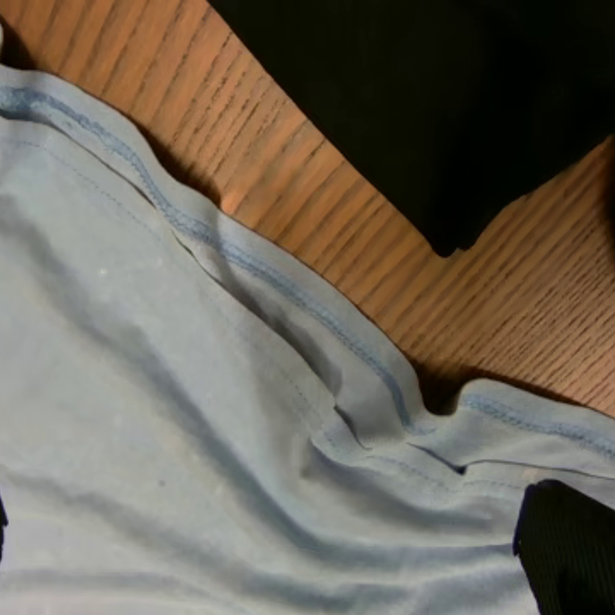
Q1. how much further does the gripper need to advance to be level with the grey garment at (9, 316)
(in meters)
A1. About 0.144 m.

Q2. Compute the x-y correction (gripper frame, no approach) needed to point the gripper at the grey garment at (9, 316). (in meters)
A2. It's 0.110 m left and 0.033 m down.

